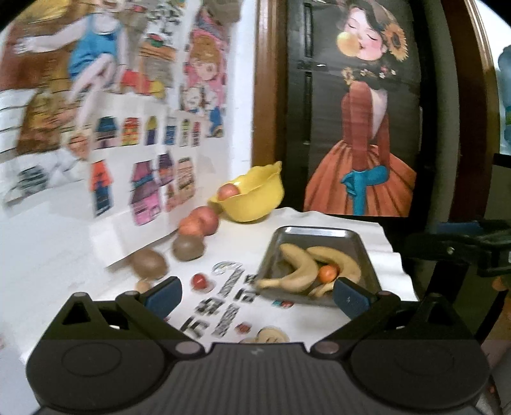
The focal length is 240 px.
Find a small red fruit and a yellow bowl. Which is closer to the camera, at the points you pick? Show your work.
Small red fruit: at (200, 281), depth ≈ 34.5 cm
Yellow bowl: at (255, 198), depth ≈ 58.1 cm
Comparison: 34.5 < 58.1
Closer: small red fruit
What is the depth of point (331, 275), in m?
0.359
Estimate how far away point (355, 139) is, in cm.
94.8
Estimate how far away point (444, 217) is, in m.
0.905
